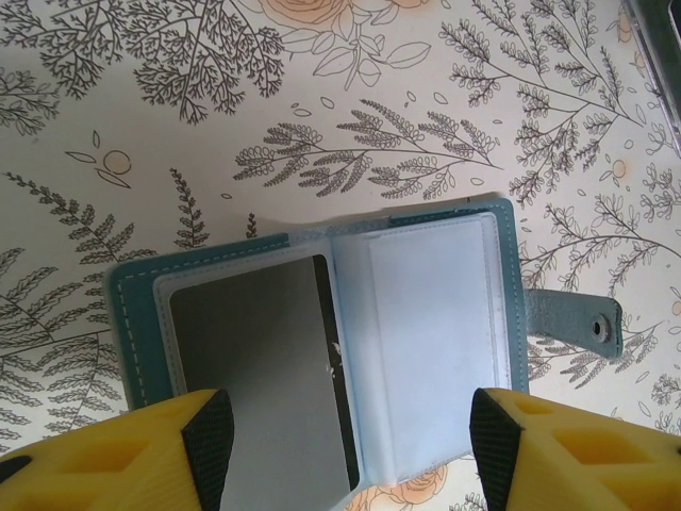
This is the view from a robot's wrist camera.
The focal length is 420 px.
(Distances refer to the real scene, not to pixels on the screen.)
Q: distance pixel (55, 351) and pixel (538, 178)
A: Approximately 7.7 inches
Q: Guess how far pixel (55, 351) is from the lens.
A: Approximately 4.8 inches
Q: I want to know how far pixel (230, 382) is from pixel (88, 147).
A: Approximately 3.2 inches
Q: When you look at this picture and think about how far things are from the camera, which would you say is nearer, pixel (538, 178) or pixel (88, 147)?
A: Pixel (88, 147)
